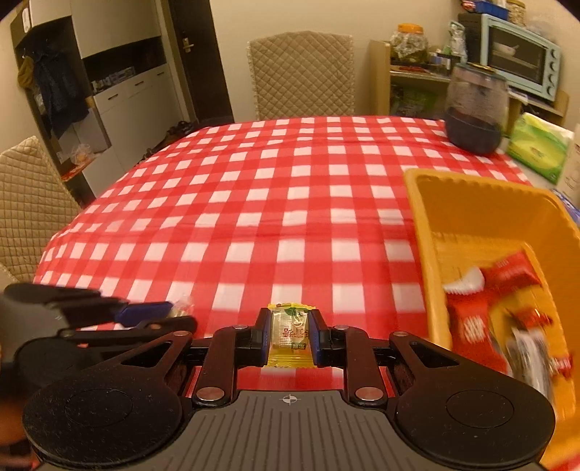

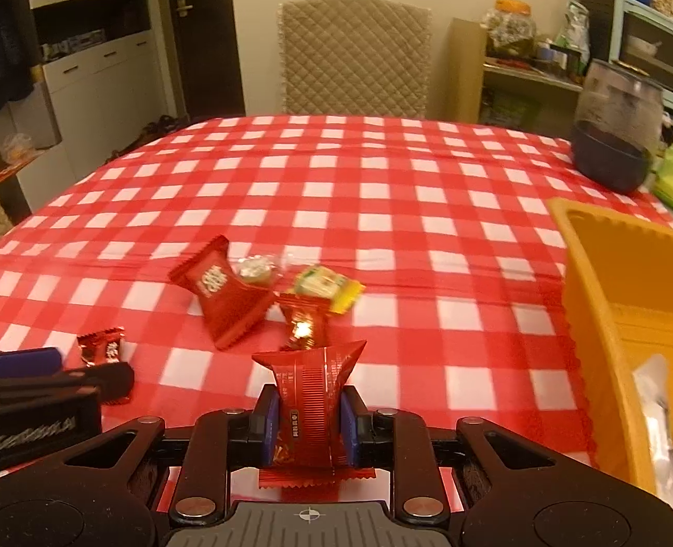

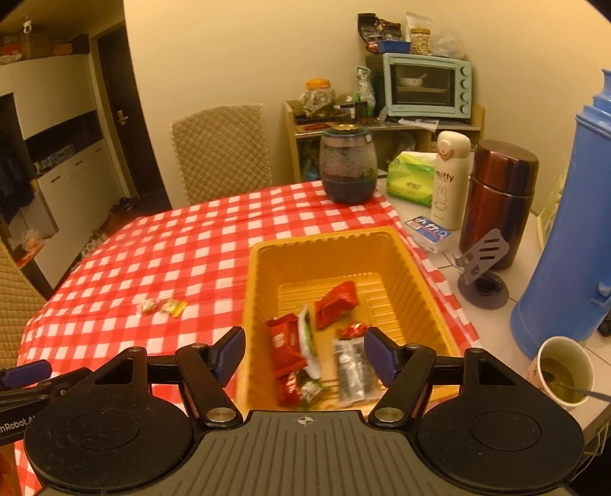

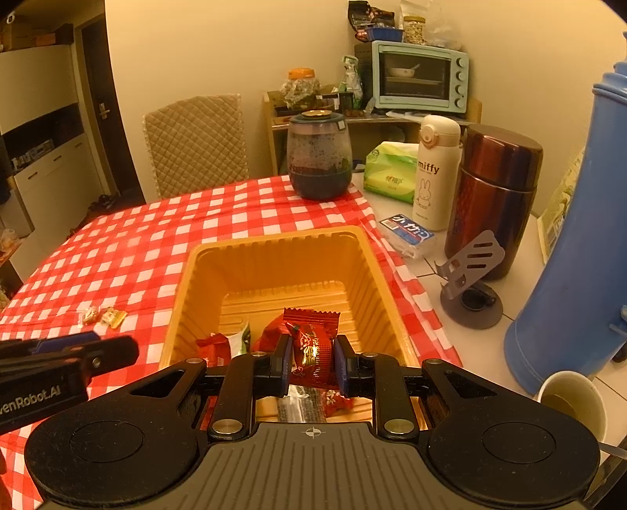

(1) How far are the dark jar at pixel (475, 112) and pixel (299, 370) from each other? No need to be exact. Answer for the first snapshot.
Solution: 19 inches
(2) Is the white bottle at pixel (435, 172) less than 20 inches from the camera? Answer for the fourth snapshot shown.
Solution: yep
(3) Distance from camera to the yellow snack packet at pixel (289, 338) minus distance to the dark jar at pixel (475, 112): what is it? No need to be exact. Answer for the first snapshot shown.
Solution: -8 inches
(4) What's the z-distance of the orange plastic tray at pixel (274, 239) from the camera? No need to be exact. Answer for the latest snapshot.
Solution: 14 inches
